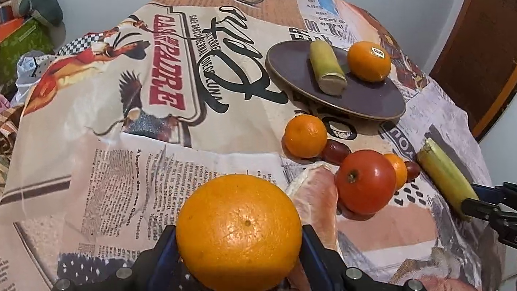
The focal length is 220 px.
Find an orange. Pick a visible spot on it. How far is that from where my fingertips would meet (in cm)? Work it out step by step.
Where the fingertips would meet: pixel (240, 229), depth ≈ 13.1 cm
Orange: pixel (239, 233), depth ≈ 9.1 cm
Forward = object depth - fingertip depth = 9.1 - 13.1 = -4.0 cm
Right of the fingertips ≈ 0.0 cm
Down from the fingertips ≈ -0.9 cm
Straight-line distance = √(forward² + right² + down²) = √((-4.0)² + 0.0² + (-0.9)²) = 4.1 cm
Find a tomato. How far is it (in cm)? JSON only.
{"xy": [365, 181], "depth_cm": 13.6}
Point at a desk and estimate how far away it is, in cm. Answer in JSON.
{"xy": [130, 173], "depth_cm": 15.5}
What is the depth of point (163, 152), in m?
0.171
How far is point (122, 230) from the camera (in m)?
0.134
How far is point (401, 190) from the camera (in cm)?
17.4
